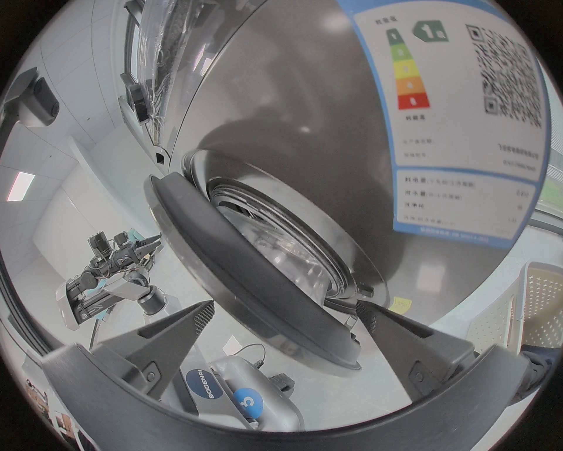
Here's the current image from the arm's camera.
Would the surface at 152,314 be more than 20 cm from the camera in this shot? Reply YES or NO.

YES

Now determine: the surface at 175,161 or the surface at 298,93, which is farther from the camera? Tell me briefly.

the surface at 175,161

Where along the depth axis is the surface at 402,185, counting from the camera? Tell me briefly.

Close to 4.4 cm.

